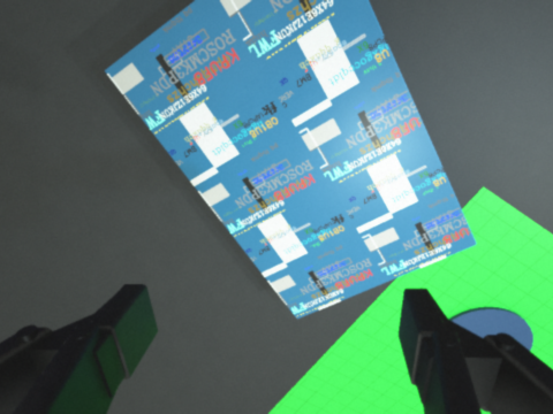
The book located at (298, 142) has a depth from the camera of 23 cm.
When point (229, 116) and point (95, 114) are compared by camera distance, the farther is point (95, 114).
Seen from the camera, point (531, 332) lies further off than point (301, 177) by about 6 cm.
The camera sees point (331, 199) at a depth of 25 cm.
